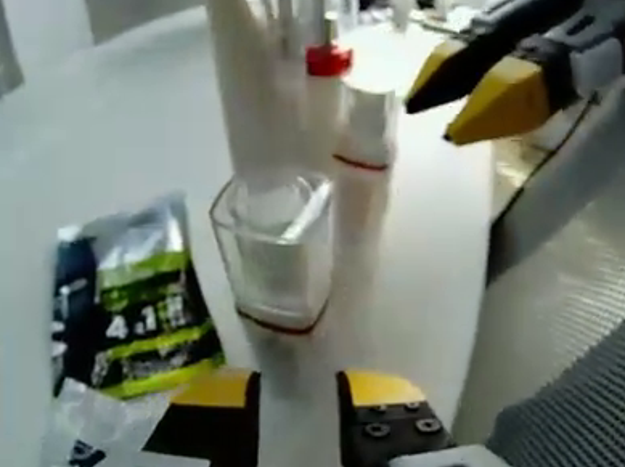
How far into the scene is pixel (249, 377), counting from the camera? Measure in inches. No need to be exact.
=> 4 in
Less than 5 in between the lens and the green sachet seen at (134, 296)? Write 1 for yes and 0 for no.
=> 0
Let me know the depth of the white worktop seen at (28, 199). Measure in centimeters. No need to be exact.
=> 27 cm
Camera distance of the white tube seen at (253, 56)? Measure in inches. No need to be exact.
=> 4 in
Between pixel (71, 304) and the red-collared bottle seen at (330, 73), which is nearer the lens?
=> The red-collared bottle seen at (330, 73)
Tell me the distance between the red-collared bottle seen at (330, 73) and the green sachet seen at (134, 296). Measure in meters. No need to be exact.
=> 0.18 m
